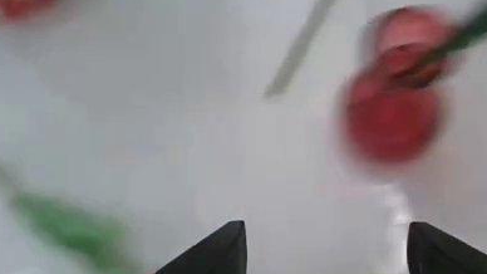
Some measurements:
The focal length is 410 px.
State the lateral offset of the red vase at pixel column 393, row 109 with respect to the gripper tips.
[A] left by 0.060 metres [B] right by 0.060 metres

B

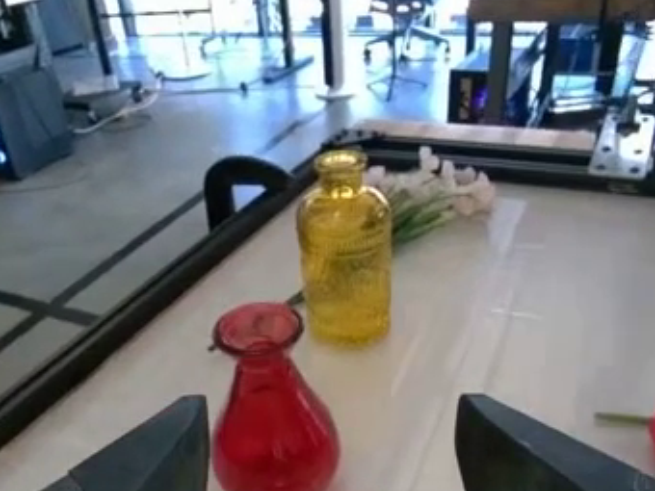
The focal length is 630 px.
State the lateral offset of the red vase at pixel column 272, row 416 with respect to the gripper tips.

left by 0.011 metres

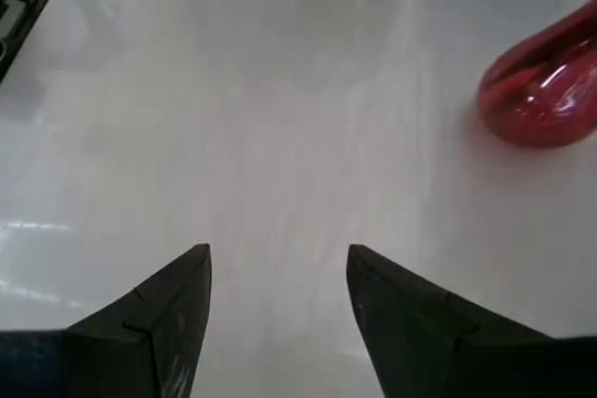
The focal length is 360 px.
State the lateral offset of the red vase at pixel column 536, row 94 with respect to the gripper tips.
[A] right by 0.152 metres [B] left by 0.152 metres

A

